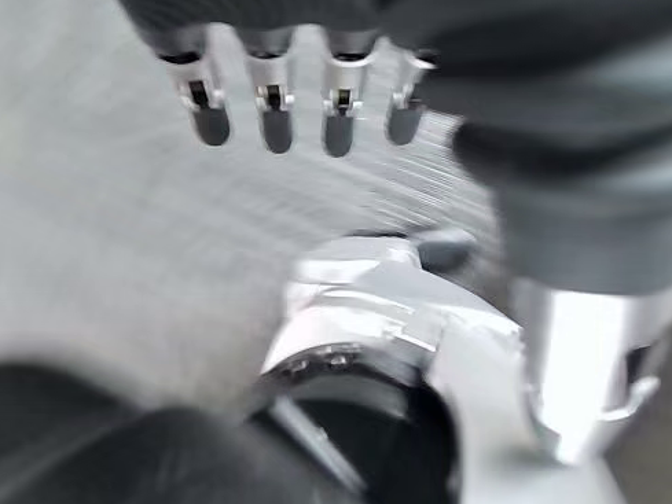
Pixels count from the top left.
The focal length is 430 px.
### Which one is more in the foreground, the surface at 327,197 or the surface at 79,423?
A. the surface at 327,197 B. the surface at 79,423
B

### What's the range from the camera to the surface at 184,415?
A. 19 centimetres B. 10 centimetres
B

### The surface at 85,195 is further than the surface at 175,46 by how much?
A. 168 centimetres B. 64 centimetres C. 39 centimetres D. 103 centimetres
B

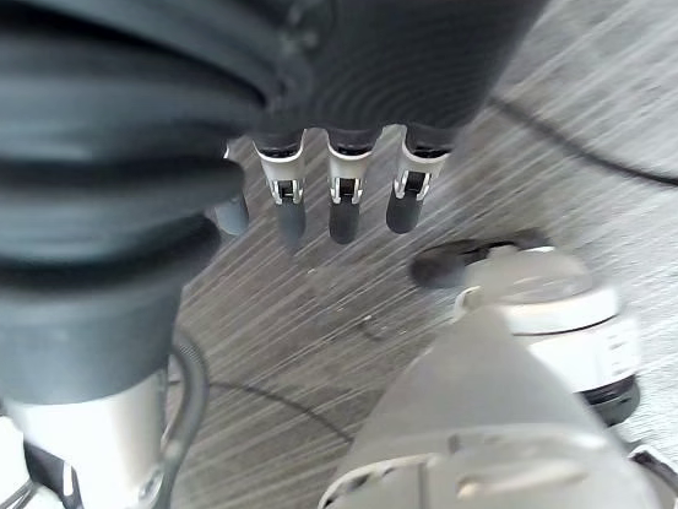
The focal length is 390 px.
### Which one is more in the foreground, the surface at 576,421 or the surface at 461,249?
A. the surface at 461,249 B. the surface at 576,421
B

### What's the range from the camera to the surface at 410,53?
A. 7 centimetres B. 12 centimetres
A

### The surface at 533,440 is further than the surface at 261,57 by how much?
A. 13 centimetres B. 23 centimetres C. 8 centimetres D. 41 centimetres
C

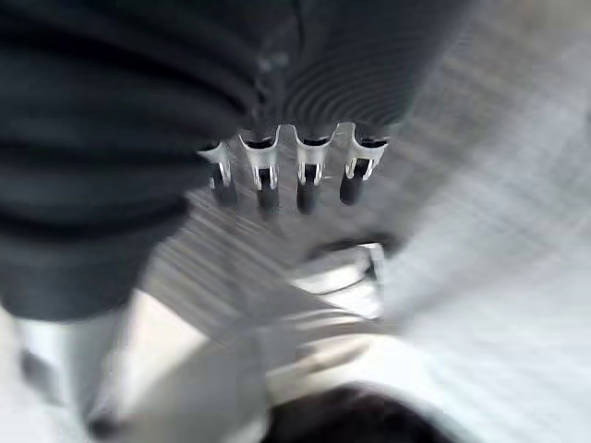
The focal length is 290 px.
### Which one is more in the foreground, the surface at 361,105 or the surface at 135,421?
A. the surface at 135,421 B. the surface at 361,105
B

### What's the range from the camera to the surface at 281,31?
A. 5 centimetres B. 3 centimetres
A

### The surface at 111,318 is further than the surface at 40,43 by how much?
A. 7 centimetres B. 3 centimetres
B

